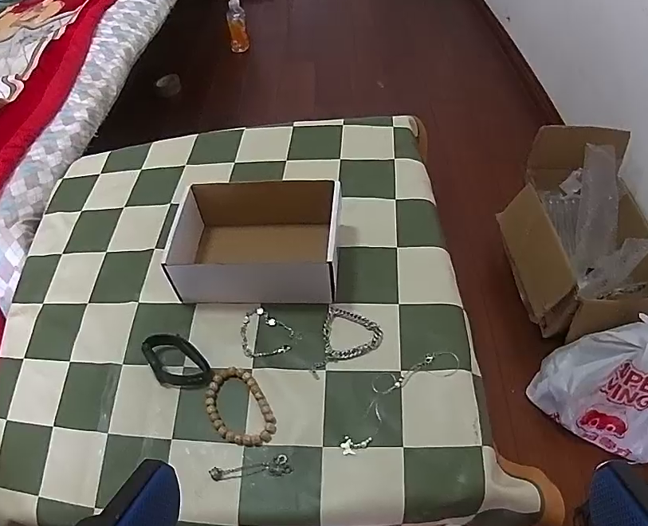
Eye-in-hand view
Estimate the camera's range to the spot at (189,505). Close to 0.413 m.
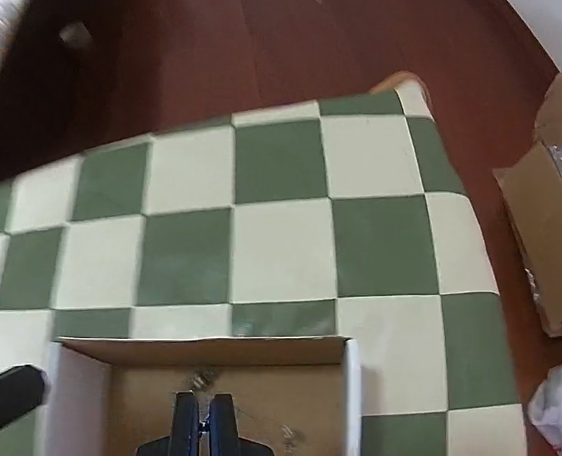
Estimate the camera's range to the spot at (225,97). Close to 1.017 m.
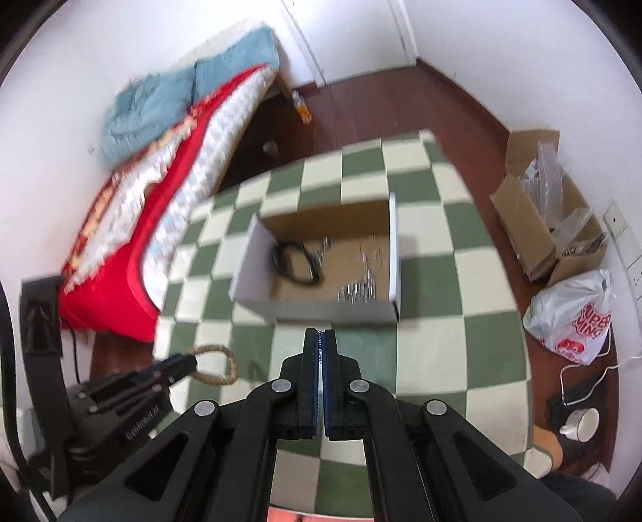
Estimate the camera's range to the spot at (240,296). Close to 0.282 m.
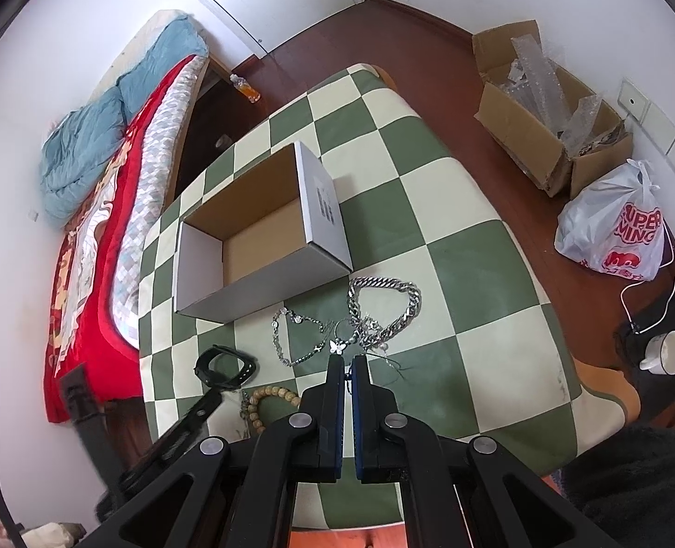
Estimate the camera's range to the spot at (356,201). Close to 0.288 m.
